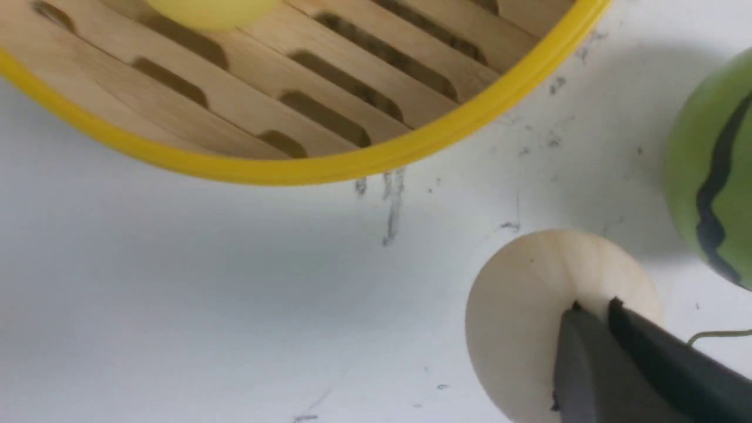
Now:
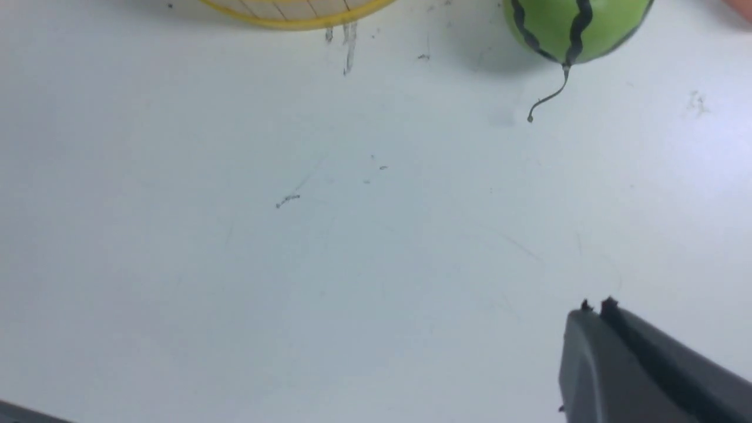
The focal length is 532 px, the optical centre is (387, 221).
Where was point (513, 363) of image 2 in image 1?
out of view
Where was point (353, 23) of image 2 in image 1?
[399, 169]
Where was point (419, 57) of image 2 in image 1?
[503, 226]
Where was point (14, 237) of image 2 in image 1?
out of view
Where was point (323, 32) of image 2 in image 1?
[352, 181]
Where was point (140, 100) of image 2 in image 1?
[83, 262]
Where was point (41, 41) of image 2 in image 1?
out of view
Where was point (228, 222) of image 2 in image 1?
out of view
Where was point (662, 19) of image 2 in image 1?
out of view
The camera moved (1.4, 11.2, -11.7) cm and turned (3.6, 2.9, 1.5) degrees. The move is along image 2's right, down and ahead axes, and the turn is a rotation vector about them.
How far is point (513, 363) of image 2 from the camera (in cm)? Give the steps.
Match in image 1: out of view, so can't triangulate
Depth by eye ≈ 32.2 cm
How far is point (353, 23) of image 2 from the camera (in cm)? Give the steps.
Match in image 1: (399, 169)
Lens distortion: small
With the camera's turn undone = (399, 169) rotated by (-3.6, -2.9, -1.5) degrees = (371, 203)
Shift in y = 203 − 23 = 180 px
Pixels from centre = 203 − 221 = -18 px
Depth = (focal length × move down − pixels from centre × move ahead) ÷ shift = (532 × 11.2 − (-18) × (-11.7)) ÷ 180 = (5958.4 − 210.6) ÷ 180 = 5747.8 ÷ 180 = 31.9 cm
